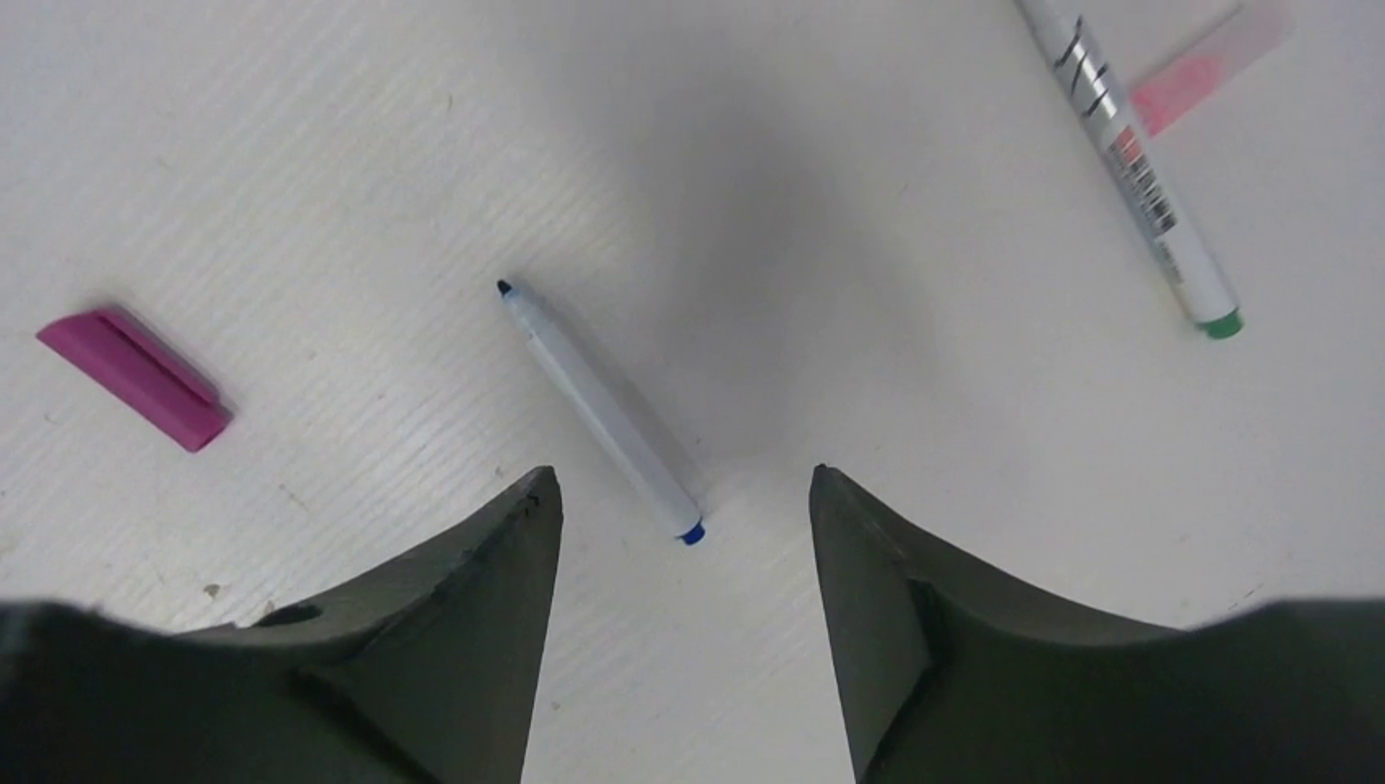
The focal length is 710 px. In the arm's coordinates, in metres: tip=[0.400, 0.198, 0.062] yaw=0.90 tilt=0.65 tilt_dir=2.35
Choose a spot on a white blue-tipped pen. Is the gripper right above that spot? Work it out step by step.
White blue-tipped pen: pixel (601, 410)
Where the gripper would land: (673, 426)
Offset right in the image ~ -0.019 m
Offset up in the image ~ 0.006 m
Image right, in the arm's axes = (cos(yaw), sin(yaw)) = (cos(0.90), sin(0.90)) = (0.622, 0.783)
Image up, in the arm's axes = (-sin(yaw), cos(yaw)) = (-0.783, 0.622)
Move = offset right * image right + offset up * image up = -0.019 * (0.622, 0.783) + 0.006 * (-0.783, 0.622) = (-0.017, -0.011) m
Target = tip + move = (0.400, 0.198) + (-0.017, -0.011) = (0.383, 0.187) m
Distance to move = sqrt((-0.017)**2 + (-0.011)**2) = 0.02025 m
Lined up (within 0.02 m)? 0.02025 >= 0.02, so no
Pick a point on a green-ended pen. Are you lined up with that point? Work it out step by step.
Green-ended pen: pixel (1135, 164)
Where the gripper would land: (673, 426)
Offset right in the image ~ 0.120 m
Offset up in the image ~ 0.069 m
Image right, in the arm's axes = (cos(yaw), sin(yaw)) = (cos(0.90), sin(0.90)) = (0.622, 0.783)
Image up, in the arm's axes = (-sin(yaw), cos(yaw)) = (-0.783, 0.622)
Move = offset right * image right + offset up * image up = 0.120 * (0.622, 0.783) + 0.069 * (-0.783, 0.622) = (0.021, 0.137) m
Target = tip + move = (0.400, 0.198) + (0.021, 0.137) = (0.421, 0.335) m
Distance to move = sqrt(0.021**2 + 0.137**2) = 0.139 m
Lined up (within 0.02 m)? 0.139 >= 0.02, so no
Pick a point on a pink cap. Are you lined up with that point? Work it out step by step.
Pink cap: pixel (138, 379)
Where the gripper would land: (673, 426)
Offset right in the image ~ -0.129 m
Offset up in the image ~ 0.018 m
Image right, in the arm's axes = (cos(yaw), sin(yaw)) = (cos(0.90), sin(0.90)) = (0.622, 0.783)
Image up, in the arm's axes = (-sin(yaw), cos(yaw)) = (-0.783, 0.622)
Move = offset right * image right + offset up * image up = -0.129 * (0.622, 0.783) + 0.018 * (-0.783, 0.622) = (-0.094, -0.090) m
Target = tip + move = (0.400, 0.198) + (-0.094, -0.090) = (0.306, 0.108) m
Distance to move = sqrt((-0.094)**2 + (-0.090)**2) = 0.130 m
Lined up (within 0.02 m)? 0.130 >= 0.02, so no
